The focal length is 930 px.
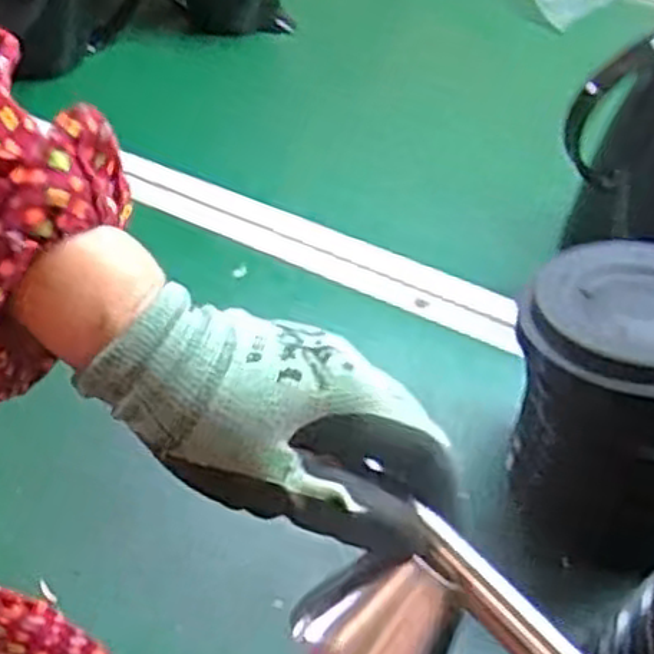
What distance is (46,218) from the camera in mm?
325

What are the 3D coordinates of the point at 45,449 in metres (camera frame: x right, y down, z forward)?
(-0.171, 0.074, 0.556)

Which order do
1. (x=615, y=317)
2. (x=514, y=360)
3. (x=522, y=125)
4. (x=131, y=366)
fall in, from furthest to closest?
1. (x=522, y=125)
2. (x=514, y=360)
3. (x=615, y=317)
4. (x=131, y=366)

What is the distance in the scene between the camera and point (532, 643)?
0.331m

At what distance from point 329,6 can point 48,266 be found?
2.817ft

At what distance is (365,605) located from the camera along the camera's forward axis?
1.157 feet

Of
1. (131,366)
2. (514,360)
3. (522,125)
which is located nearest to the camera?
(131,366)

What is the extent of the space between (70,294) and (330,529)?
0.128 m

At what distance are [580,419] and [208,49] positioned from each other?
565 mm

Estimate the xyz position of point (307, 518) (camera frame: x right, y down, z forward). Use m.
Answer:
(-0.008, 0.070, 0.345)

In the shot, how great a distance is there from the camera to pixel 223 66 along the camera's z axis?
899 mm

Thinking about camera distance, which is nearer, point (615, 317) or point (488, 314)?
point (615, 317)

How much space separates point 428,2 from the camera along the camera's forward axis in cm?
104.8

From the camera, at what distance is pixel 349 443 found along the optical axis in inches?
14.25

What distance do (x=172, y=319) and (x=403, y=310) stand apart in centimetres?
33.2

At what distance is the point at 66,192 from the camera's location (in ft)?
1.067

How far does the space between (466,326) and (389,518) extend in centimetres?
32.4

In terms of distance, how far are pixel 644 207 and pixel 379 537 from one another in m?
0.436

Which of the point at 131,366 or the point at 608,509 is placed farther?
the point at 608,509

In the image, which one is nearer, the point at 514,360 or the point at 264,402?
the point at 264,402

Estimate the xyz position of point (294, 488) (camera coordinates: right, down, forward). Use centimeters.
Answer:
(-1.2, 5.8, 33.8)

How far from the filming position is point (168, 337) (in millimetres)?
341

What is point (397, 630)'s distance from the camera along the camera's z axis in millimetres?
351
